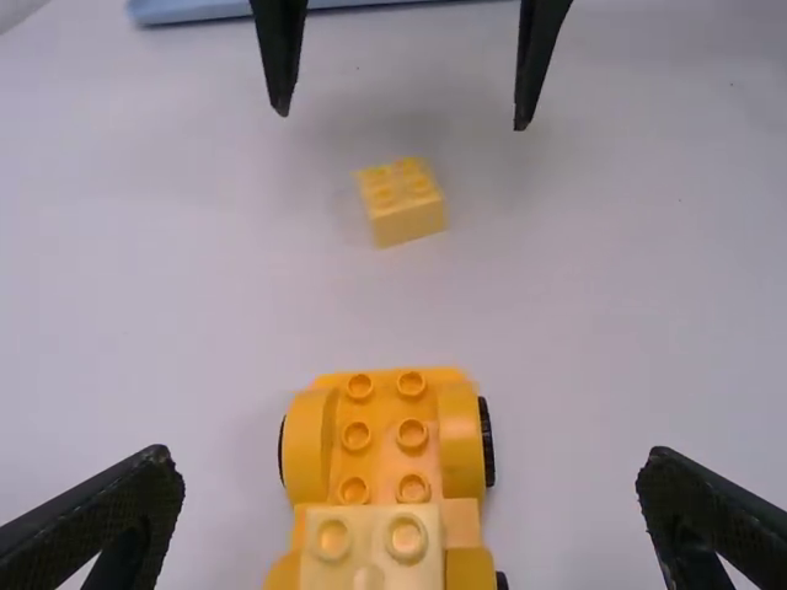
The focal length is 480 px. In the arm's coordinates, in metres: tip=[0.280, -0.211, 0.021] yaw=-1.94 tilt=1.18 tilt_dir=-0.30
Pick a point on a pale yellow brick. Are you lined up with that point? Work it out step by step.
Pale yellow brick: pixel (371, 546)
Going straight down, the gripper lands at: (422, 508)
Offset right in the image ≈ -0.012 m
Offset up in the image ≈ -0.008 m
Image right, in the arm's axes = (cos(yaw), sin(yaw)) = (cos(-1.94), sin(-1.94)) = (-0.361, -0.933)
Image up, in the arm's axes = (-sin(yaw), cos(yaw)) = (0.933, -0.361)
Move = offset right · image right + offset up · image up = -0.012 · (-0.361, -0.933) + (-0.008) · (0.933, -0.361) = (-0.003, 0.014) m
New position = tip + move = (0.280, -0.211) + (-0.003, 0.014) = (0.277, -0.197) m
Length of the move = √((-0.003)² + 0.014²) = 0.014 m
Lined up (within 0.02 m)? 0.014 < 0.02, so yes
